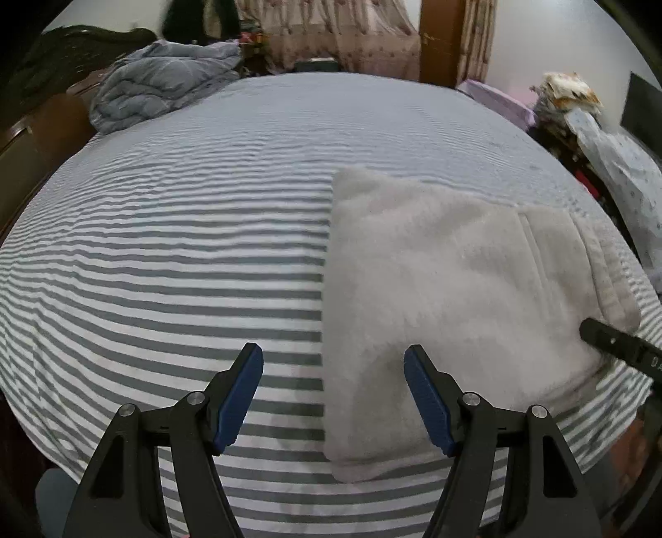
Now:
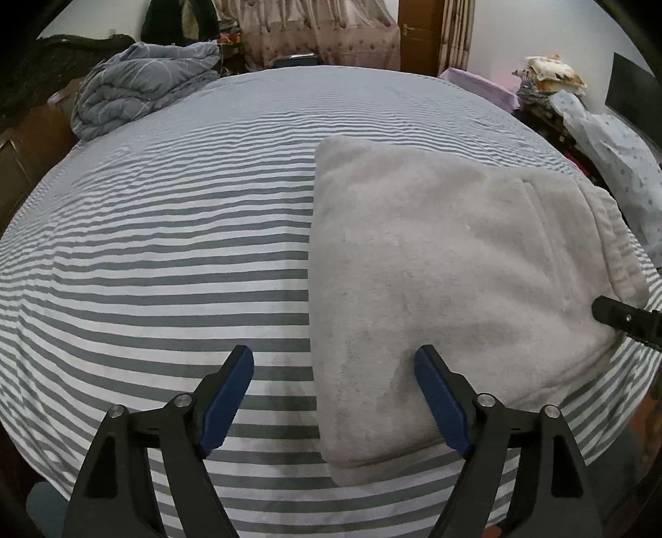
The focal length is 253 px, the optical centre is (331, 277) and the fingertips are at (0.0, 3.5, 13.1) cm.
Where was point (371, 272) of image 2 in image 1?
[378, 297]
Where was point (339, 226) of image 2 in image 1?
[351, 254]
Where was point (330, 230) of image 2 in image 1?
[343, 256]
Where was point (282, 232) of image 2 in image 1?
[299, 254]
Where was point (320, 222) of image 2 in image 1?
[335, 248]
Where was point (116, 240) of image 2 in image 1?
[139, 246]
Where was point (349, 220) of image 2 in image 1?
[361, 248]
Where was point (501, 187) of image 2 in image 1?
[499, 221]
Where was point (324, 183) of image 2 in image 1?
[340, 211]
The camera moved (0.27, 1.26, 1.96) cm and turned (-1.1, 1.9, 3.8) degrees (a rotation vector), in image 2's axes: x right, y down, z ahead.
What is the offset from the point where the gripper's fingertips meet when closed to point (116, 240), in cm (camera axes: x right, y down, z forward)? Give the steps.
Match in image 1: (139, 246)
Lens distortion: too large to triangulate
Depth by eye ≈ 18.1 cm
Right of the camera ≈ -21.3 cm
Down from the camera ≈ -3.6 cm
From the fingertips = (right, down, depth) − fingertips = (-21.3, -3.6, 18.1) − (0.0, 3.5, 13.1) = (-21.3, -7.1, 5.0) cm
If I closed now, would that point be between the fingertips? no
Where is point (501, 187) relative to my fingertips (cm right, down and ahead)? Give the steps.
Match in image 1: (499, 221)
Lens distortion: too large to triangulate
Depth by eye ≈ 15.6 cm
Right of the camera ≈ 13.3 cm
Down from the camera ≈ -7.0 cm
From the fingertips = (right, down, depth) − fingertips = (13.3, -7.0, 15.6) − (0.0, 3.5, 13.1) = (13.3, -10.5, 2.5) cm
If I closed now, would that point be between the fingertips? no
